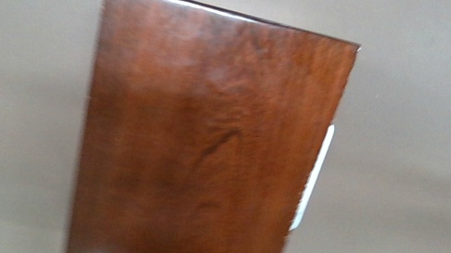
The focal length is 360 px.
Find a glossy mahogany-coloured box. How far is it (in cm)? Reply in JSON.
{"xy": [212, 106], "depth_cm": 36.9}
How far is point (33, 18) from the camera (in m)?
0.527
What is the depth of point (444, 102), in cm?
60.5
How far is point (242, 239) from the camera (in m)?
0.424
